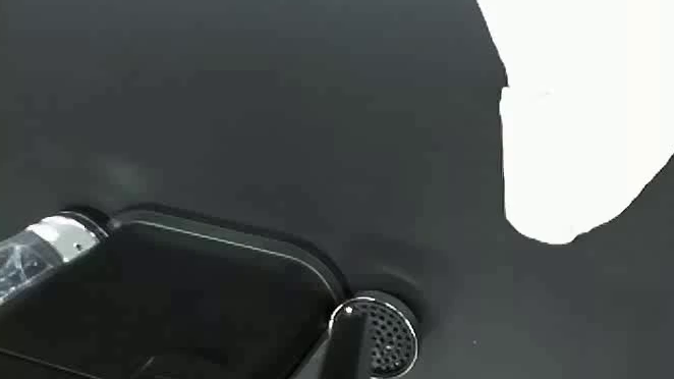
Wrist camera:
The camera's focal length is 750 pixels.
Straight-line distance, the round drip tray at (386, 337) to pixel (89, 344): 25.5 cm.
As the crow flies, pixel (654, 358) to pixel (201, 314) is 39.7 cm.
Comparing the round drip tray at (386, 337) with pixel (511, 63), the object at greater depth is the round drip tray at (386, 337).
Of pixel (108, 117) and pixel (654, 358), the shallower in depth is pixel (654, 358).
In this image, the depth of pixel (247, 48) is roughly 67.3 cm.
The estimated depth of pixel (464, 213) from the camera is 64.9 cm.
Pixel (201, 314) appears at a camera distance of 64.2 cm.
